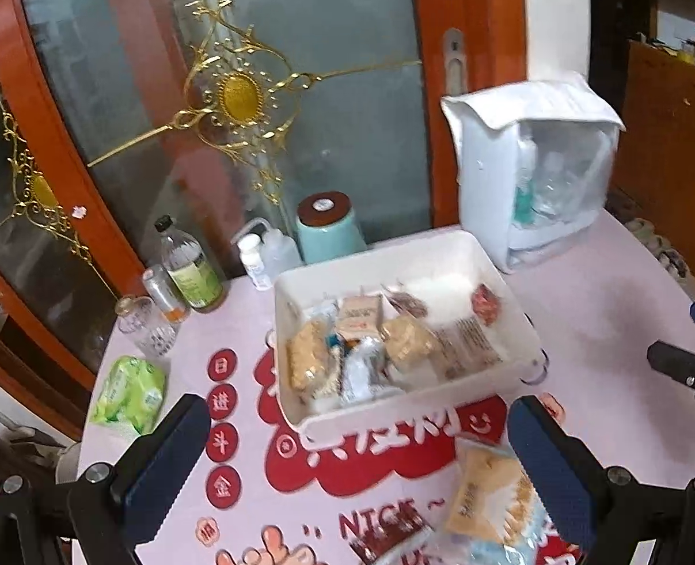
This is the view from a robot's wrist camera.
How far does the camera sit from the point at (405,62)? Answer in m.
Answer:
0.498 metres
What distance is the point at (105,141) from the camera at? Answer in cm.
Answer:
47.2 centimetres
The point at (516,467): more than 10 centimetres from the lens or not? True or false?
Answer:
true
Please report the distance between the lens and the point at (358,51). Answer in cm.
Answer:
47.6 centimetres
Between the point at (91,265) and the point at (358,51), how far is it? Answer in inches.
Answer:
27.5 inches
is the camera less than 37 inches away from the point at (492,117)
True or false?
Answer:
true
